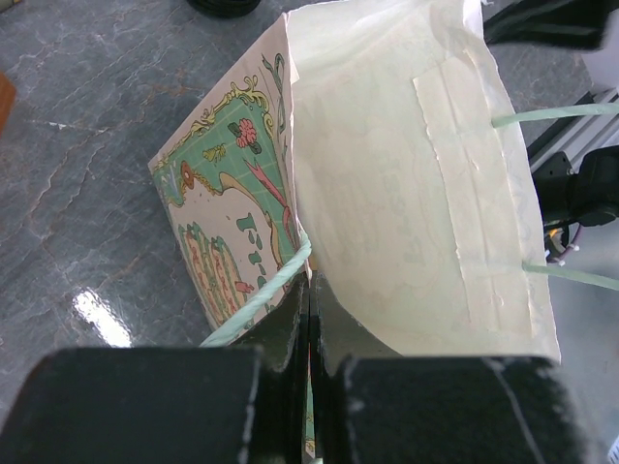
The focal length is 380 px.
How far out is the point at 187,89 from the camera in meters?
0.383

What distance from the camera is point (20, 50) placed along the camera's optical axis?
13.00 inches

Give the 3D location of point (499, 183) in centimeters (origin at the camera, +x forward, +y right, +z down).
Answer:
(22.9, 11.6, -2.9)

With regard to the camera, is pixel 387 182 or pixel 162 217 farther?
pixel 162 217

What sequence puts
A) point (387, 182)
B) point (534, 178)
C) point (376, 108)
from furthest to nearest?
point (534, 178) > point (387, 182) > point (376, 108)

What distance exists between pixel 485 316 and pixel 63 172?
360mm

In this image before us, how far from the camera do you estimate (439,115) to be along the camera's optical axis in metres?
0.223

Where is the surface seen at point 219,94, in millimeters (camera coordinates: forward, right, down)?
(185, -44, -67)

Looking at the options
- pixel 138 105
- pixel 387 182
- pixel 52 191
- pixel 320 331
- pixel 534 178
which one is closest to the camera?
pixel 320 331

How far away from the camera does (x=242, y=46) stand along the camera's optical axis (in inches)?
16.03

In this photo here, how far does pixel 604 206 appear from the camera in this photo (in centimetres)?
44.0

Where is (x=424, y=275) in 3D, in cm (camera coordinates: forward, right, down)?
(25.3, 7.7, 2.9)

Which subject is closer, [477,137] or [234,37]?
[477,137]

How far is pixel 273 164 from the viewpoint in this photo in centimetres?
15.8

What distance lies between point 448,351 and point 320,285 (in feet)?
0.520

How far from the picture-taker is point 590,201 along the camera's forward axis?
452 mm

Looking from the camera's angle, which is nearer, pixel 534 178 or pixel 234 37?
pixel 234 37

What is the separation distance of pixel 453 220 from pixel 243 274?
0.442 feet

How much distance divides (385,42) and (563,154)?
0.537 meters

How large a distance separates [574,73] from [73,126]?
2.436 ft

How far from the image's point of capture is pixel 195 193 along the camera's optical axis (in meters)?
0.261

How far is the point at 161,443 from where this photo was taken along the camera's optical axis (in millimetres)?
29

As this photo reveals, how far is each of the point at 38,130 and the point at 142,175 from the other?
9.1 centimetres
